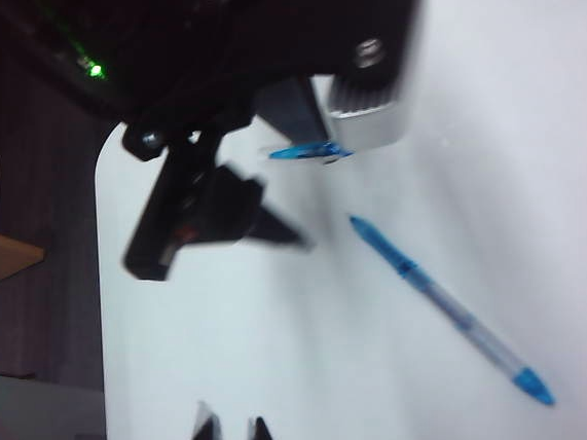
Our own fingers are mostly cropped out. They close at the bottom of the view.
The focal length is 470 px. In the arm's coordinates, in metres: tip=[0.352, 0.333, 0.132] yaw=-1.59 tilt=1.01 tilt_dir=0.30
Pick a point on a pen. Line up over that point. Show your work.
Pen: at (469, 327)
Where the gripper would land: (407, 435)
Gap right in the image ≈ 0.036 m
Gap up in the image ≈ 0.051 m
Image right, in the arm's axes = (cos(yaw), sin(yaw)) = (cos(-1.59), sin(-1.59)) = (-0.019, -1.000)
Image up, in the arm's axes = (-sin(yaw), cos(yaw)) = (1.000, -0.019)
Move = gap right × image right + gap up × image up = 0.036 × (-0.019, -1.000) + 0.051 × (1.000, -0.019) = (0.050, -0.037) m
Goal = tip + move = (0.352, 0.333) + (0.050, -0.037) = (0.402, 0.296) m
Distance to move = √(0.050² + (-0.037)²) = 0.062 m
Already lined up (within 0.02 m)? 0.062 ≥ 0.02, so no
